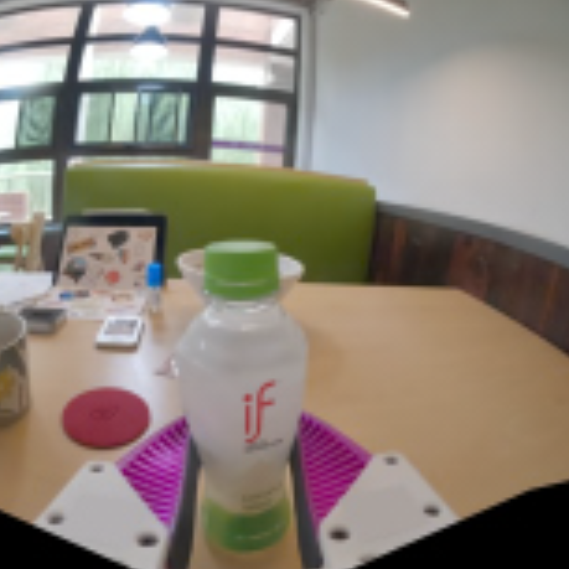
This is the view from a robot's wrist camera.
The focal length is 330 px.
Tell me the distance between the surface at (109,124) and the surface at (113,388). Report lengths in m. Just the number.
2.915
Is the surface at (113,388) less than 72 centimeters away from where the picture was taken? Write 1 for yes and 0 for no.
1
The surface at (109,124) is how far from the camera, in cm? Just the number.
235.4
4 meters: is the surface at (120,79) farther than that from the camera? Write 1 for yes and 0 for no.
0
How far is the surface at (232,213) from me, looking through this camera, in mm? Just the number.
1194
